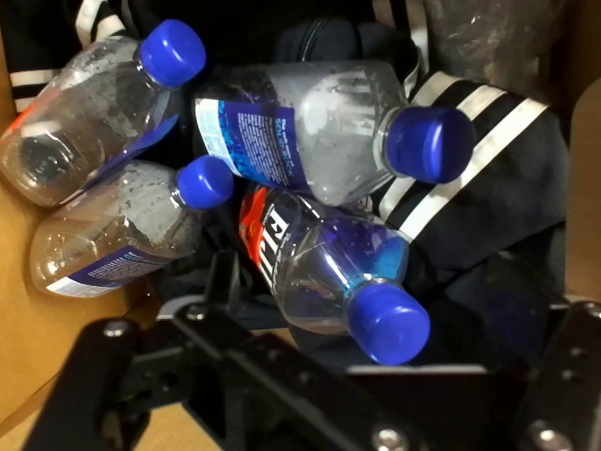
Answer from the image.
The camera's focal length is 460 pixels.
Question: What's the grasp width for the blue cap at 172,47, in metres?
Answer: 0.034 metres.

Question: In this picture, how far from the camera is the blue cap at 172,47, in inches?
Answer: 9.6 inches.

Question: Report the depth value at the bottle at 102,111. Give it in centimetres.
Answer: 26.4 centimetres.

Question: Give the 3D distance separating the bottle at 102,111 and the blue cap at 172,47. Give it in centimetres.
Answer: 5.7 centimetres.

